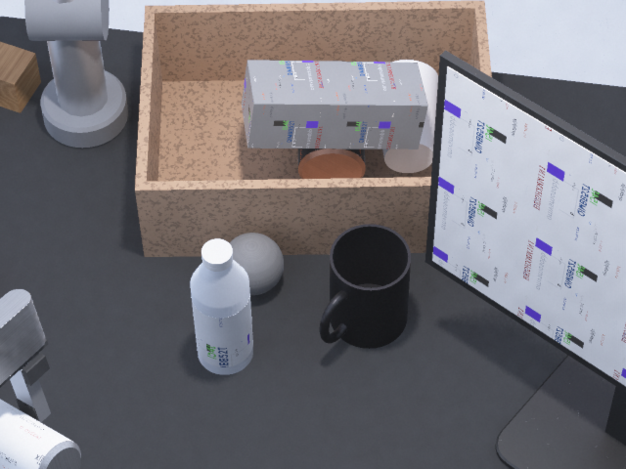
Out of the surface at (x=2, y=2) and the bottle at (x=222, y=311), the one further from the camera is the surface at (x=2, y=2).
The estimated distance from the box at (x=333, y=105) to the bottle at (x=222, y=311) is 0.26 m.
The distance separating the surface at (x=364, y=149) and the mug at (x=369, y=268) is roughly 0.15 m.
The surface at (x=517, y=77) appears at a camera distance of 2.16 m.
